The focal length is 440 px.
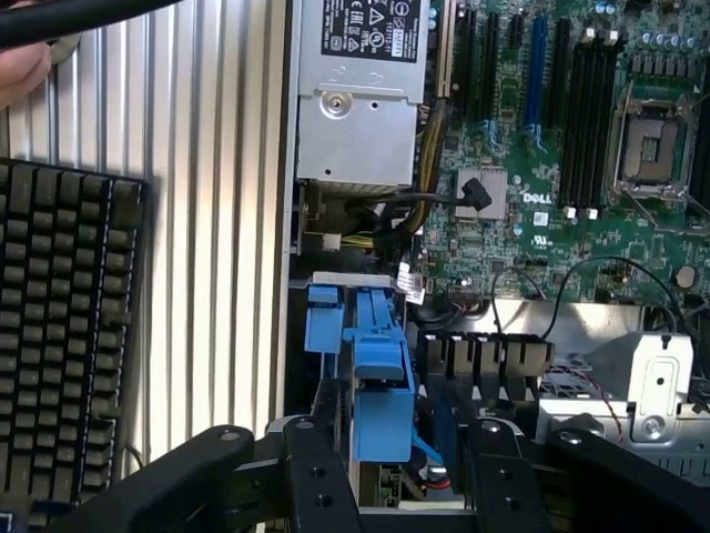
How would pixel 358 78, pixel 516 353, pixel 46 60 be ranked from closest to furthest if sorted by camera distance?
pixel 358 78
pixel 516 353
pixel 46 60

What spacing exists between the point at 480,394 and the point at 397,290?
0.408 feet

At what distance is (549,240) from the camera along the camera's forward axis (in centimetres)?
40.0

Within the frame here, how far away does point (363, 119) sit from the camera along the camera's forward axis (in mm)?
232

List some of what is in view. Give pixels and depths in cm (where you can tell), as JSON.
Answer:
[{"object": "black keyboard", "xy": [67, 332], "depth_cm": 36.8}, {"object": "blue carrier", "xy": [379, 371]}]

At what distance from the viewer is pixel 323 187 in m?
0.273

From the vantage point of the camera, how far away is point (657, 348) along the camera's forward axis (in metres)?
0.330

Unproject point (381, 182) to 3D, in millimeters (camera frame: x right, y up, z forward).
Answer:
(14, 48, 237)

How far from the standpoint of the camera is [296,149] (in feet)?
0.760

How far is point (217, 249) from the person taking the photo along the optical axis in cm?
40.3

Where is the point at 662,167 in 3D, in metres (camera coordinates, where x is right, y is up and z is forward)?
(0.282, 0.095, 0.395)

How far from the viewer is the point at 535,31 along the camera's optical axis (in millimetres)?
372

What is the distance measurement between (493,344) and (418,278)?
0.246 ft

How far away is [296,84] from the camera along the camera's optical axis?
22.4 cm

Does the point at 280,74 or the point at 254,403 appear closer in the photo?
the point at 280,74

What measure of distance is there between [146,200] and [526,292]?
35.3cm

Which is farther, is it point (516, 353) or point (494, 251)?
point (494, 251)

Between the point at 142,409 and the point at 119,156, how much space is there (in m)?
0.238
